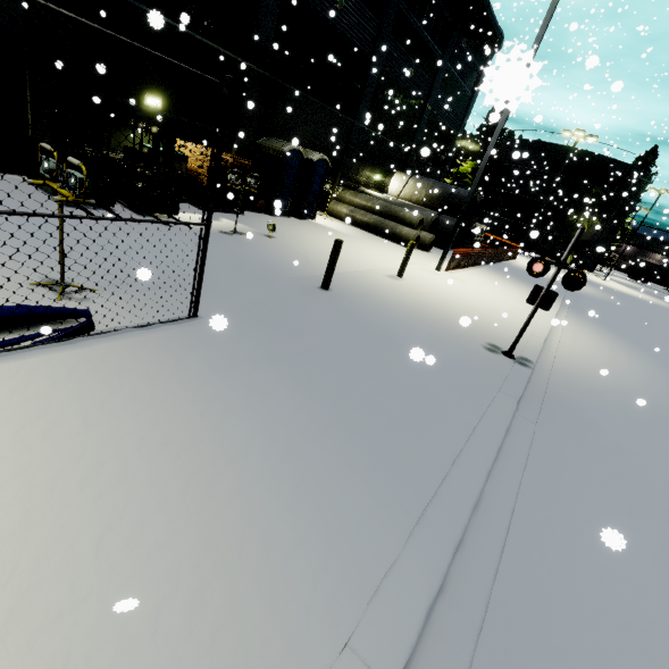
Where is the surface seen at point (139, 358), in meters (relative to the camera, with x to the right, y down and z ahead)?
(-2.24, 0.27, 4.10)

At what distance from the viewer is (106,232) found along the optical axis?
314 inches

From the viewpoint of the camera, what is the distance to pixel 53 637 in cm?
184

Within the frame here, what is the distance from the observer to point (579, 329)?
14.4m

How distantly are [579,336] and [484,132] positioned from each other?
151 feet

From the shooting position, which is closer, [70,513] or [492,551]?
[70,513]

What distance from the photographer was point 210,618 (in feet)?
6.99

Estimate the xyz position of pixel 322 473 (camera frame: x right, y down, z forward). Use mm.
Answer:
(-121, 1312, 3413)

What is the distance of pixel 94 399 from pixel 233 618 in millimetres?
2331

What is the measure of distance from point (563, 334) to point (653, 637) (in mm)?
11251

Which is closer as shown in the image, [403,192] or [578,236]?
[578,236]

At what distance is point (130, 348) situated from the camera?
13.9ft

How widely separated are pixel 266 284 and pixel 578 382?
7690mm

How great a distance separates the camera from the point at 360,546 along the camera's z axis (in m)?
2.86

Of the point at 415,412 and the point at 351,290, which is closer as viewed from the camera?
the point at 415,412

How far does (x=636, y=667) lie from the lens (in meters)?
2.96

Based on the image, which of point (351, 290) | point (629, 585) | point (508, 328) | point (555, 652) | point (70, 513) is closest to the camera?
point (70, 513)

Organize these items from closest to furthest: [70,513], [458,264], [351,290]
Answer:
[70,513], [351,290], [458,264]

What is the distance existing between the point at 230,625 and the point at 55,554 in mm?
1161

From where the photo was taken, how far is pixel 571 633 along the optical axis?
3.05 metres

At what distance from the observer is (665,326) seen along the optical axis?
75.3 ft

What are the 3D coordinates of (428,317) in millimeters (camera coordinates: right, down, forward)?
(2292, -411, 8942)

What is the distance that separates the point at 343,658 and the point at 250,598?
25.9 inches
